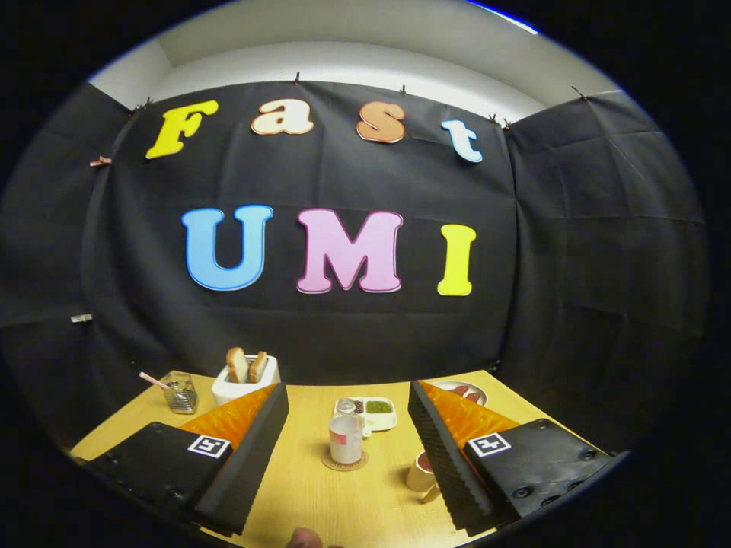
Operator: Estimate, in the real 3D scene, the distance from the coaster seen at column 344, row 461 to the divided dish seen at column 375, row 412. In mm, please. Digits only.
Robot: 216
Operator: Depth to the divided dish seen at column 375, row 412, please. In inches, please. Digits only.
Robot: 21.2
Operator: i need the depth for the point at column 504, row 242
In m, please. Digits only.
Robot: 1.000
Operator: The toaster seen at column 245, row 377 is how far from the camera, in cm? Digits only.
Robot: 46.0
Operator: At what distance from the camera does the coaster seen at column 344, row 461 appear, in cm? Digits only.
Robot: 33.4
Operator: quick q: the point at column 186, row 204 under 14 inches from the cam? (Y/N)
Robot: N
